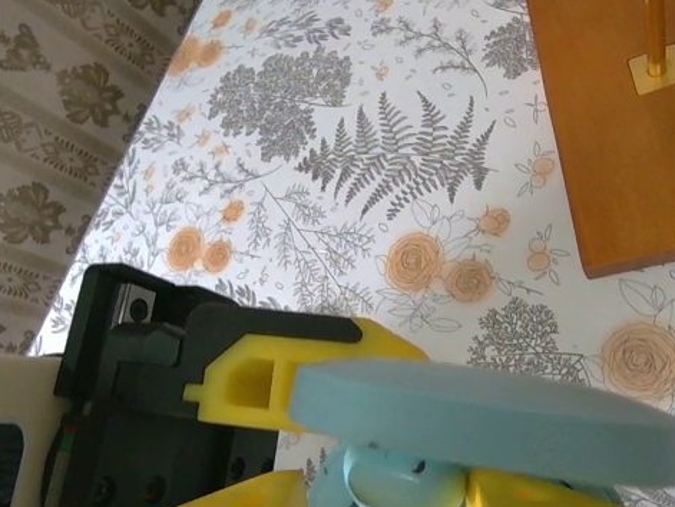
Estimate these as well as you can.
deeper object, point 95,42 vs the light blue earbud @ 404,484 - point 95,42
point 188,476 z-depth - 15 centimeters
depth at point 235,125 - 50 centimeters
